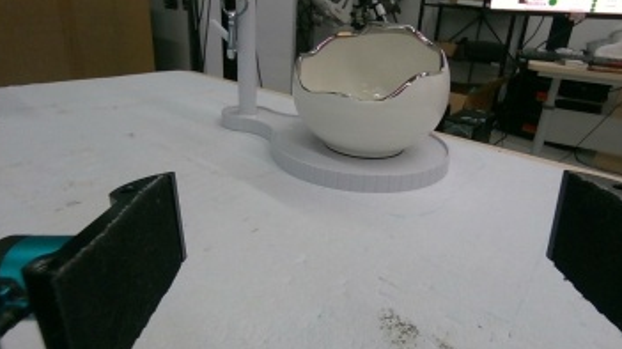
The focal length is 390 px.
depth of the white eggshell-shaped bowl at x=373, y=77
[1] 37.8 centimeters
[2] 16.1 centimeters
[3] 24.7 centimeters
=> 1
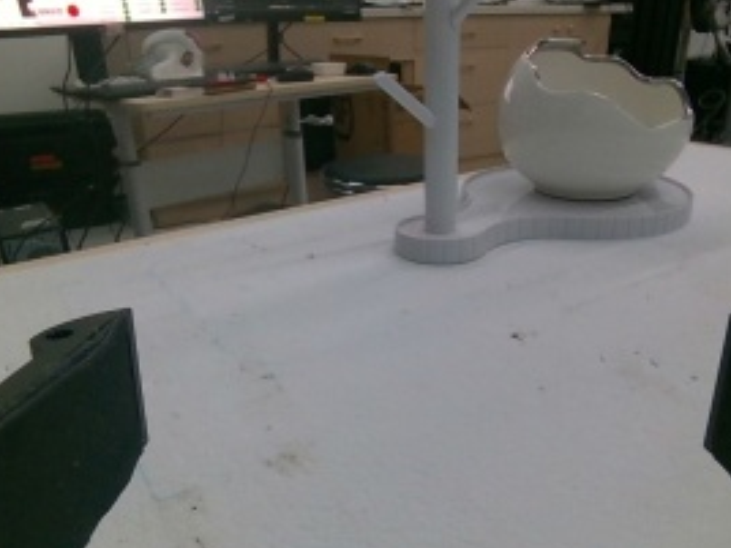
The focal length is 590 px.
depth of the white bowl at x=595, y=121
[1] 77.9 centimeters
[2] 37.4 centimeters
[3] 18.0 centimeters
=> 2
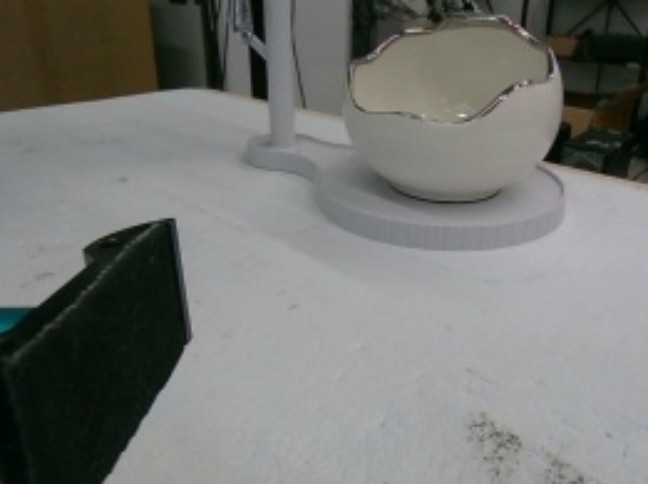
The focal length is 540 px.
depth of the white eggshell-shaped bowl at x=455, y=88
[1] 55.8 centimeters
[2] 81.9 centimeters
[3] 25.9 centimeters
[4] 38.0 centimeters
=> 4
